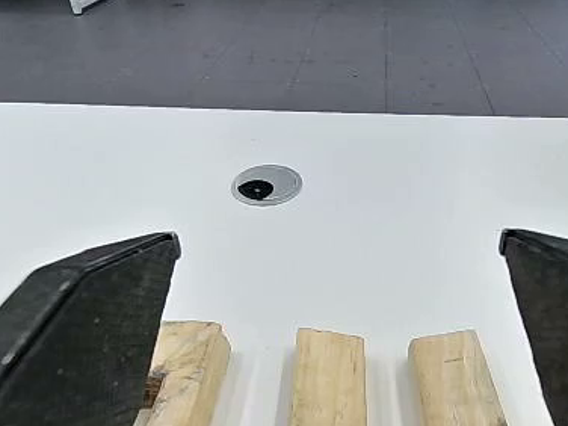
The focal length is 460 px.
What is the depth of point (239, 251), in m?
0.321
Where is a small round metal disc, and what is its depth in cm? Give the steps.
Pixel: (265, 186)
Edges: (233, 185), (301, 185)
Apparent span = 301 - 233 = 68 px
Real span: about 5.7 cm
Distance from the camera = focal length * real span / apparent span = 460 * 5.7 / 68 = 38.6 cm
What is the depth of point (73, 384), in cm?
6.4
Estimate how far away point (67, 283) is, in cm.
6.7
